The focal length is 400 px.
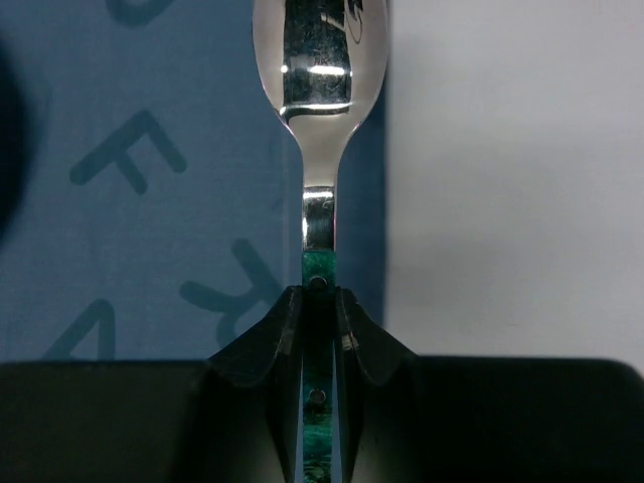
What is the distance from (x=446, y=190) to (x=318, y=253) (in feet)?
0.321

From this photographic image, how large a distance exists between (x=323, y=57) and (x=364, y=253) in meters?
0.110

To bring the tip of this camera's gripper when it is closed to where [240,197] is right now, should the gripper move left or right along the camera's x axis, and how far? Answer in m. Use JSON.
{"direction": "left", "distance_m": 0.040}

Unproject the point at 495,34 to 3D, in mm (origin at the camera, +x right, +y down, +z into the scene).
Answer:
(86, -100, 191)

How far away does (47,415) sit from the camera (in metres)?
0.031

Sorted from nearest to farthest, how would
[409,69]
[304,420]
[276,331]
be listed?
[276,331], [304,420], [409,69]

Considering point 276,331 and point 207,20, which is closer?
point 276,331

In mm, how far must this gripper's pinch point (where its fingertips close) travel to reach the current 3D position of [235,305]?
76

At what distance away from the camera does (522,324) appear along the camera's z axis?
0.204 meters

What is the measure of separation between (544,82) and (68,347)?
28.5 cm

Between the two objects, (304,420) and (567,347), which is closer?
(304,420)

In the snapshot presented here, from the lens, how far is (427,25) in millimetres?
192

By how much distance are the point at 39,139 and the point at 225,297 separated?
0.129m

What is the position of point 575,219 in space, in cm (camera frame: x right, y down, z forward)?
(12.9, -1.0, 19.7)

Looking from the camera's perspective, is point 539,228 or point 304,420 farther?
point 539,228

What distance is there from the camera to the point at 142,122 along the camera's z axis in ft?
0.664

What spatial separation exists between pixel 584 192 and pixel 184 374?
0.219 metres

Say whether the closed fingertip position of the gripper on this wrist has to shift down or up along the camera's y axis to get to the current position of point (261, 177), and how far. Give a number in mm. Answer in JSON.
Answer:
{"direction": "up", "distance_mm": 52}

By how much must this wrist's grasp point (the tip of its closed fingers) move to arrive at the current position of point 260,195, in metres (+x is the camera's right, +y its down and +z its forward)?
(-0.030, -0.043, 0.054)

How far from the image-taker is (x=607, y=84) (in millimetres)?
190

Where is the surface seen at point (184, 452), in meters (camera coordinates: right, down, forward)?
(-0.012, 0.018, 0.034)

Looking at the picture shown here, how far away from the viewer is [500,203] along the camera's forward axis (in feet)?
0.651

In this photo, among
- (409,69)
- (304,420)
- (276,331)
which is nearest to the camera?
(276,331)

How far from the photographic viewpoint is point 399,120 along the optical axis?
197 millimetres

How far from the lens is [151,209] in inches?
8.14

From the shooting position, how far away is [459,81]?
194 mm

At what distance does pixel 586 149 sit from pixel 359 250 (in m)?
0.122
